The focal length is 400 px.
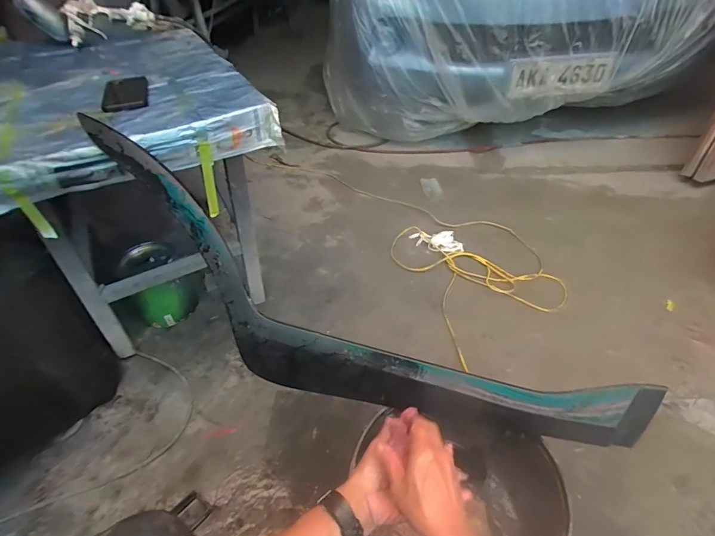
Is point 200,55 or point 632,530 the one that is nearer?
point 632,530

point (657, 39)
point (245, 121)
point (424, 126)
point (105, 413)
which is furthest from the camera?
point (424, 126)

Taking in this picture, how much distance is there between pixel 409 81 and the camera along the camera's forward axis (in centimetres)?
180.7

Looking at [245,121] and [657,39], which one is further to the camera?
[657,39]

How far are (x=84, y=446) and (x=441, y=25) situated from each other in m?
1.789

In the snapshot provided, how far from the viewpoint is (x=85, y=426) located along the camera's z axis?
92.5cm

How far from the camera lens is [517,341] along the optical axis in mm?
1155

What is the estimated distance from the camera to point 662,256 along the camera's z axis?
4.863 feet

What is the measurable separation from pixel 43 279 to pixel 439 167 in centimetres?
157.2

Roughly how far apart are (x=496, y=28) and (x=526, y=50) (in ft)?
0.492

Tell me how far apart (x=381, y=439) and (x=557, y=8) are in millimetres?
1631

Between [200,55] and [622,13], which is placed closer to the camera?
[200,55]

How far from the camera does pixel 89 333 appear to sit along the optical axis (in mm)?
1024

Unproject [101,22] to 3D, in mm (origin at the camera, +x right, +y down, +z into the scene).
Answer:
(-712, -682, 1123)

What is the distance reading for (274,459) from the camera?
899 mm

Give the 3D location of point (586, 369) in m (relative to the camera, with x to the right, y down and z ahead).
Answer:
(0.610, 0.270, 1.071)

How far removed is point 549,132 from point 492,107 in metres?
0.494

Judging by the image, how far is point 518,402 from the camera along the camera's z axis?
0.623 meters

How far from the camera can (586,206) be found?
1660mm

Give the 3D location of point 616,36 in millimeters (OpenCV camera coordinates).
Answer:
(983, -879, 1529)

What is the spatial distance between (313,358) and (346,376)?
0.061 m

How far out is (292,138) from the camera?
2342mm

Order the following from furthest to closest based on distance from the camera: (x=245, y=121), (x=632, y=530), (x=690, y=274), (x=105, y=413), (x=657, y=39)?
1. (x=657, y=39)
2. (x=690, y=274)
3. (x=105, y=413)
4. (x=632, y=530)
5. (x=245, y=121)
